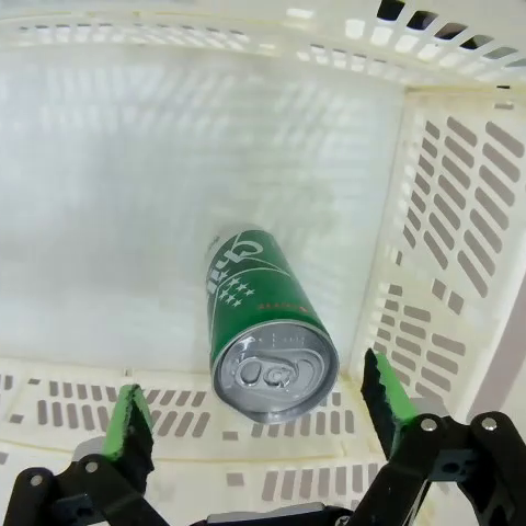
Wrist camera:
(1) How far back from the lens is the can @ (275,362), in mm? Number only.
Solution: 155
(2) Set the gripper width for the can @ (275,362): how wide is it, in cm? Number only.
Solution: 4.7
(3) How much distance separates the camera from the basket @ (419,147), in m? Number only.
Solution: 0.237
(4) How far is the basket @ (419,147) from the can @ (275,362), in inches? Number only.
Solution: 6.8
